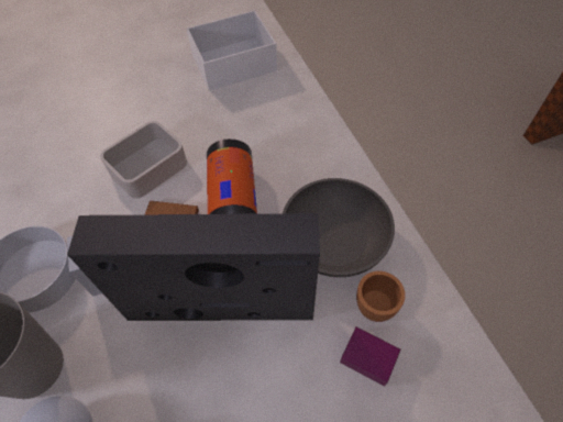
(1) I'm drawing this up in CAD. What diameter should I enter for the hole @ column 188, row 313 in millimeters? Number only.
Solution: 33
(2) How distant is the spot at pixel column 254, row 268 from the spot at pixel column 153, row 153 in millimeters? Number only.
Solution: 324
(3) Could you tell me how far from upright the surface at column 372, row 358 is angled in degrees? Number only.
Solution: 90
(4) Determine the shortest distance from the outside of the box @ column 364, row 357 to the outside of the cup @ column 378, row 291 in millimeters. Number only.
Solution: 16
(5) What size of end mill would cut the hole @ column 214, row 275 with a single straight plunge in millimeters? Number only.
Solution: 54
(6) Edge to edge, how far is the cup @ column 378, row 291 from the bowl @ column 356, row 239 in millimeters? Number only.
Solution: 5
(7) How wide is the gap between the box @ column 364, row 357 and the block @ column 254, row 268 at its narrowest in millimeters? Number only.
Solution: 46
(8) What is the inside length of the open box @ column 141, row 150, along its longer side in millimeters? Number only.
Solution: 87
